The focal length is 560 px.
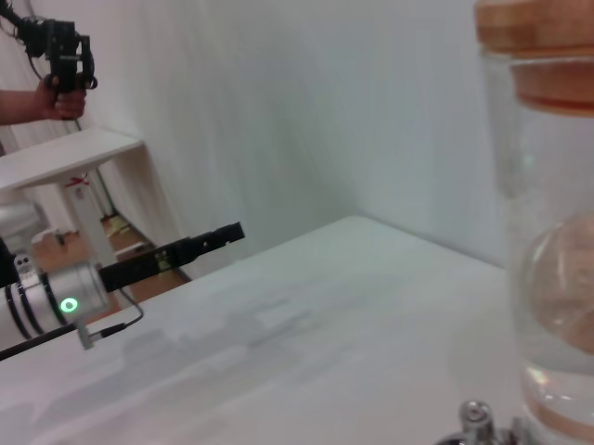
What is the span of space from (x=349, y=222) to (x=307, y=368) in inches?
14.51

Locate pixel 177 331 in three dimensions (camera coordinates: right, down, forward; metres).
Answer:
(-0.154, 0.132, 0.691)

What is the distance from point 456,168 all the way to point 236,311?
12.79 inches

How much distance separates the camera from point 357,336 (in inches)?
23.71

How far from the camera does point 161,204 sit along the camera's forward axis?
214.3 centimetres

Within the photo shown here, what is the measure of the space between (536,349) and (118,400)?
41.6 cm

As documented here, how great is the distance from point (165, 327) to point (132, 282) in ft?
0.653

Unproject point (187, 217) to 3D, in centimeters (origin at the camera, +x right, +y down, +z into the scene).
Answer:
(-38.0, -2.2, 185.0)

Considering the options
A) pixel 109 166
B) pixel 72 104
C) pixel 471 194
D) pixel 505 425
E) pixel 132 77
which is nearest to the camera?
pixel 505 425

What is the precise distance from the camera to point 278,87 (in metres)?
0.982

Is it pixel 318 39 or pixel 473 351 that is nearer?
pixel 473 351

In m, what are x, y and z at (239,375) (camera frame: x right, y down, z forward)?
(-0.066, 0.156, 0.583)

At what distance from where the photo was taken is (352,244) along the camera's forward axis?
82.1cm

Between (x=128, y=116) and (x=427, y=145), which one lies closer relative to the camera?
(x=427, y=145)

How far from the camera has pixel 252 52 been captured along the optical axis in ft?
3.335

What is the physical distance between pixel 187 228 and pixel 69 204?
17.42 inches

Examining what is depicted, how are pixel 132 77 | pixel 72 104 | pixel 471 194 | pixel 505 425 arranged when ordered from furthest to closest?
1. pixel 132 77
2. pixel 72 104
3. pixel 471 194
4. pixel 505 425

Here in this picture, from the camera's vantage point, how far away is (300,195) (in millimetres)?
1067

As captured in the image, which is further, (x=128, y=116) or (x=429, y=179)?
(x=128, y=116)

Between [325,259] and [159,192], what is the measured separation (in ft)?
4.683

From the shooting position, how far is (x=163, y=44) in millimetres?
1411

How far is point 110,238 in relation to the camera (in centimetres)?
305.5

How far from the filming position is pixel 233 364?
1.973 feet
